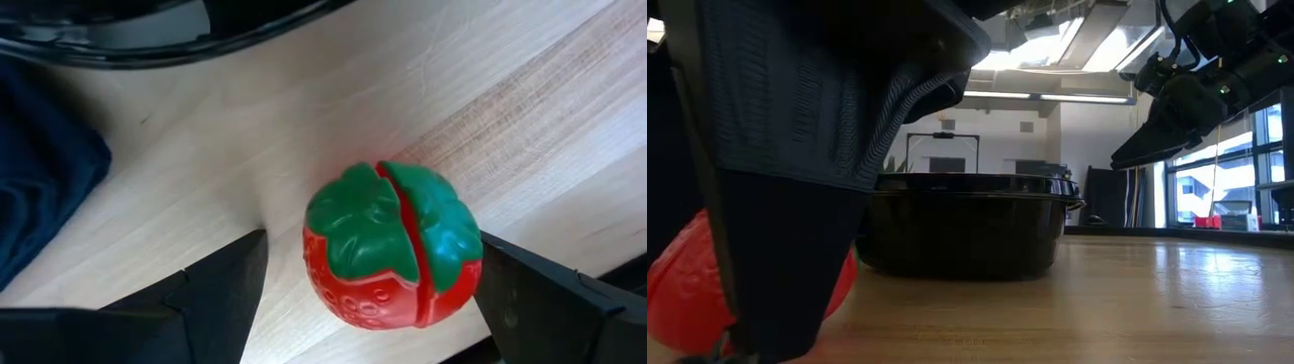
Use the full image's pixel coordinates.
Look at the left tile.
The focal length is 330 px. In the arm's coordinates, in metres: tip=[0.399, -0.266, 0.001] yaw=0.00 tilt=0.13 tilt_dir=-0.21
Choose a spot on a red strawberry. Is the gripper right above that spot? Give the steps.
Red strawberry: pixel (393, 252)
Going straight down, the gripper lands at: (356, 242)
Offset right in the image ≈ 0.002 m
Offset up in the image ≈ 0.015 m, after correcting for the viewing angle (in raw pixels, the point is below the landing spot)
Image right, in the arm's axes = (cos(yaw), sin(yaw)) = (cos(0.00), sin(0.00)) = (1.000, 0.000)
Image up, in the arm's axes = (-sin(yaw), cos(yaw)) = (0.000, 1.000)
Move = offset right * image right + offset up * image up = 0.002 * (1.000, 0.000) + 0.015 * (0.000, 1.000) = (0.002, 0.015) m
Target = tip + move = (0.399, -0.266) + (0.002, 0.015) = (0.401, -0.251) m
Distance to move = sqrt(0.002^2 + 0.015^2) = 0.015 m
Lined up (within 0.02 m)? 0.015 < 0.02, so yes
